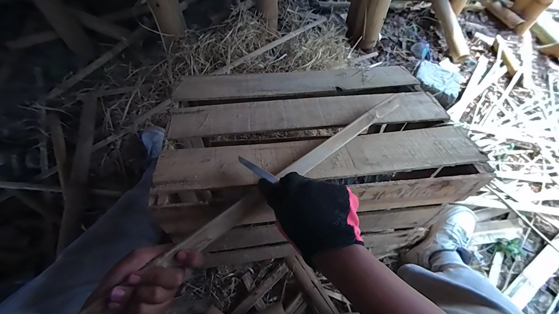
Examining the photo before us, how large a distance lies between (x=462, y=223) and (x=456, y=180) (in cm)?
39.8

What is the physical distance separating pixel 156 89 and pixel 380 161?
36.90 inches

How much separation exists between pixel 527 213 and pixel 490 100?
60.7cm

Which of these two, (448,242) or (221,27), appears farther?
(221,27)

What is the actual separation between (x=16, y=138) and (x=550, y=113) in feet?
7.43

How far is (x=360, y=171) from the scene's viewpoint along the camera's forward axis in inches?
16.36

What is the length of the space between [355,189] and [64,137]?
3.532 feet

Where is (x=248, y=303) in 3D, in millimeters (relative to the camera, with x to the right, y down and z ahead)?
(-77, 363, 590)

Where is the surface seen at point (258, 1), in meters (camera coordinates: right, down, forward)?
(-0.092, -0.681, 1.043)

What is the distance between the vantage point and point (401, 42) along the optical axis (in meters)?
1.33

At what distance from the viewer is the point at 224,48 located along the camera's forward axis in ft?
3.23

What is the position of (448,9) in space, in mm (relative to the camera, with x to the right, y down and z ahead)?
(909, -792, 1280)

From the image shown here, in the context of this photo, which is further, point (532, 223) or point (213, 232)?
point (532, 223)

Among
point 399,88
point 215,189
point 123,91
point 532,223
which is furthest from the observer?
point 123,91

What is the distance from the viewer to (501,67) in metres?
1.25

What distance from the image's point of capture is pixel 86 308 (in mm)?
267

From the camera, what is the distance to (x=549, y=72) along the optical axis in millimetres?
1269

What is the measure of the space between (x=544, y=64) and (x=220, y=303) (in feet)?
6.42

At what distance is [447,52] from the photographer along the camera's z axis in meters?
1.30

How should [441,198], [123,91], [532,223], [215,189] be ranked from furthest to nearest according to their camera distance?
1. [123,91]
2. [532,223]
3. [441,198]
4. [215,189]

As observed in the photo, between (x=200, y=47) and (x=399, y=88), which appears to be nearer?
(x=399, y=88)

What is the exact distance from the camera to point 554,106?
1.13m

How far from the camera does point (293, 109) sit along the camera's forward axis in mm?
509
